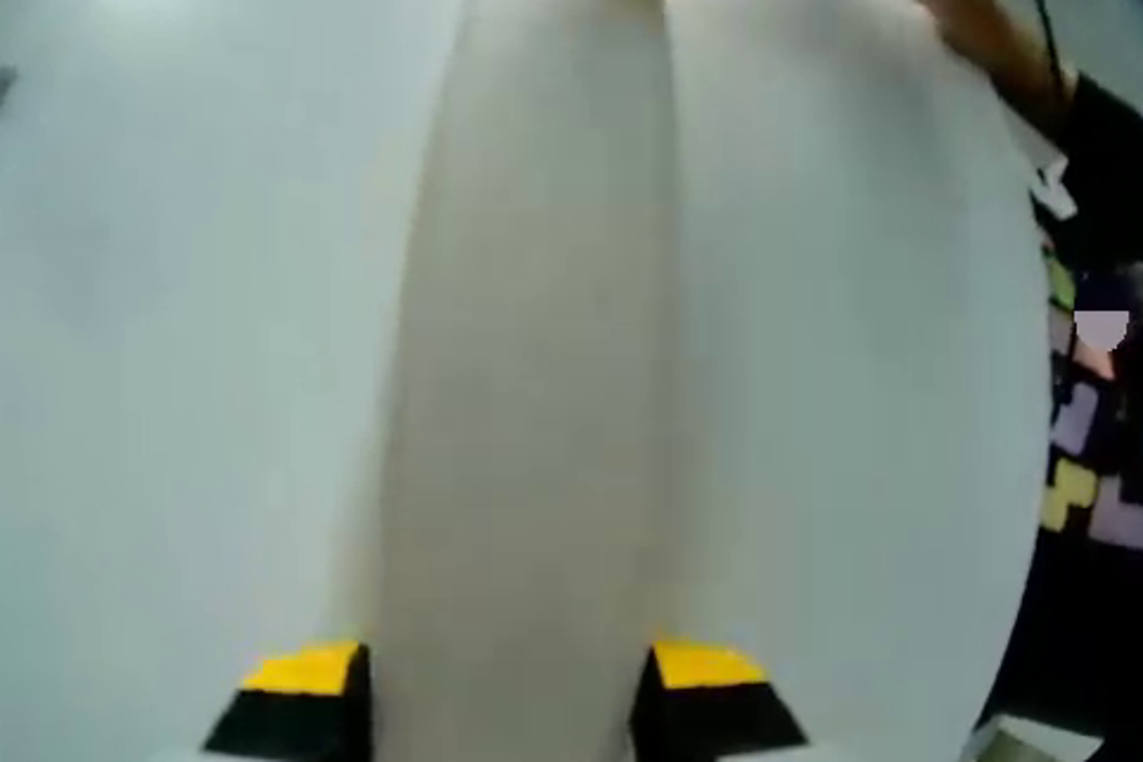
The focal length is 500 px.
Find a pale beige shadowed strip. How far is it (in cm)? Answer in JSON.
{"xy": [525, 468], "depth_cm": 8.8}
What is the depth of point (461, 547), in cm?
8.8
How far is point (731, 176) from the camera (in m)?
0.124
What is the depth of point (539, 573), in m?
0.088
